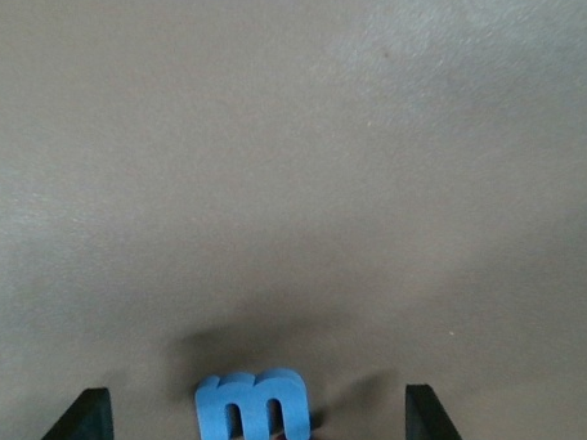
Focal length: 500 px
Guess how far the surface at column 274, row 107 is from the lens. Roughly is fine. Say it as you would aloud.
Answer:
six inches
Guess how far the surface at column 19, row 106 is from the lens. Roughly is fine. Say it as you would aloud.
Answer:
six inches
Guess how far the surface at column 446, row 420 is from the lens. Roughly is fine. Say it as you would aloud.
Answer:
five inches
Guess how far the surface at column 227, row 57 is from the lens. Roughly is fine. Say it as you would aloud.
Answer:
six inches
Guess how far the surface at column 402, row 340 is from the lens. Roughly is fine. Say it as you would aloud.
Answer:
seven inches
Guess how far the surface at column 30, row 355 is from the lens. Roughly is fine. Say it as you would aloud.
Answer:
seven inches
depth of the surface at column 449, row 326
Roughly is fine. Say it as you would aloud.
Answer:
seven inches
